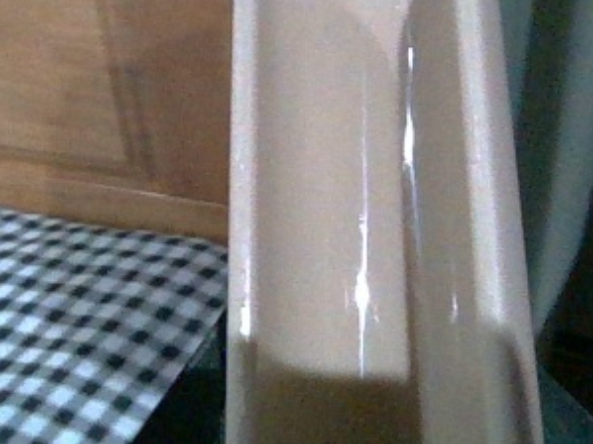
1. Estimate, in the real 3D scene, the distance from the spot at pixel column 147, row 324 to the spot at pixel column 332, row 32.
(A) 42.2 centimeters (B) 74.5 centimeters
A
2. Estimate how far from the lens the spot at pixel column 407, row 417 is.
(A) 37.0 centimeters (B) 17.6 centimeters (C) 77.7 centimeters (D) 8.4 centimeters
D
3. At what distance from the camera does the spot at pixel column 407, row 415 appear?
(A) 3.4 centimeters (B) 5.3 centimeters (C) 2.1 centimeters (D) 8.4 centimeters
D
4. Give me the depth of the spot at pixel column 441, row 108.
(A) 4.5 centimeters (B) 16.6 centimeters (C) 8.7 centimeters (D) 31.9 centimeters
C
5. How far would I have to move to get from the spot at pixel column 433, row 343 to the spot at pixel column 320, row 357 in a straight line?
1.2 centimeters
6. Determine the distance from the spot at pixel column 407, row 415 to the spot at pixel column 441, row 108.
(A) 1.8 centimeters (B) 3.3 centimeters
B
